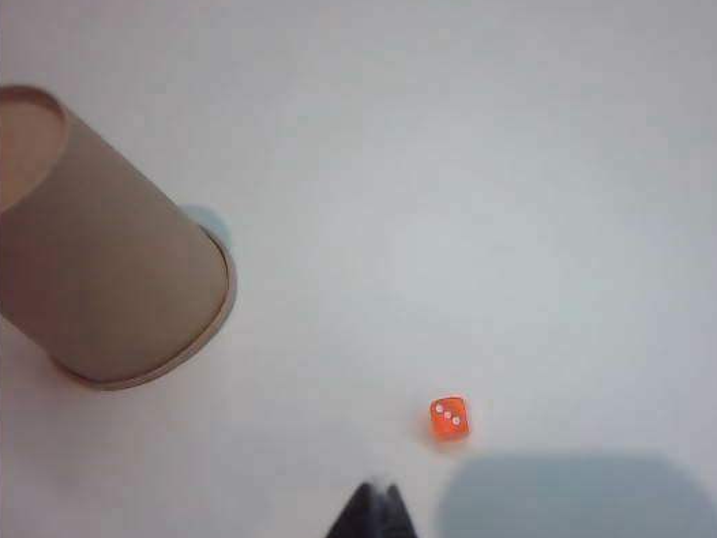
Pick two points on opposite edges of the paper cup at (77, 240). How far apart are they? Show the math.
Real size ≈ 6.2 cm
Edge pixels: (8, 319), (138, 172)
Size in the image = √((138 − 8)² + (319 − 172)²) = 196 px
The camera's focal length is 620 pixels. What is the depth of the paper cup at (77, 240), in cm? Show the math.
Depth = focal length × real size / size in the image = 620 × 6.2 / 196 = 19.6 cm
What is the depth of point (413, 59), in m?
0.310
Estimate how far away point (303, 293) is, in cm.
25.0
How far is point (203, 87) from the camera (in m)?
0.313
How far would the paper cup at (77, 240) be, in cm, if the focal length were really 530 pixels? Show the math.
Depth = focal length × real size / size in the image = 530 × 6.2 / 196 = 16.8 cm
